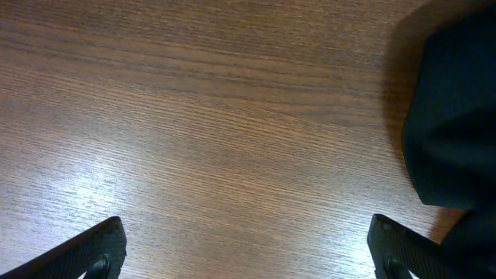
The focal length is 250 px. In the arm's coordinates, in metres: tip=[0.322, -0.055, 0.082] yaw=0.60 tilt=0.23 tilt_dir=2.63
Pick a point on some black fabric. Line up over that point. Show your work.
Black fabric: at (450, 124)
Going straight down, the gripper lands at: (260, 155)
Gap right in the image: about 0.119 m
Gap up in the image: about 0.029 m
Image right, in the arm's axes = (cos(yaw), sin(yaw)) = (cos(0.60), sin(0.60)) = (0.825, 0.565)
Image up, in the arm's axes = (-sin(yaw), cos(yaw)) = (-0.565, 0.825)
Move = gap right * image right + gap up * image up = 0.119 * (0.825, 0.565) + 0.029 * (-0.565, 0.825) = (0.082, 0.091) m
Target = tip + move = (0.322, -0.055) + (0.082, 0.091) = (0.404, 0.036) m
Distance to move = sqrt(0.082^2 + 0.091^2) = 0.122 m
Already lined up (within 0.02 m)? 0.122 >= 0.02, so no
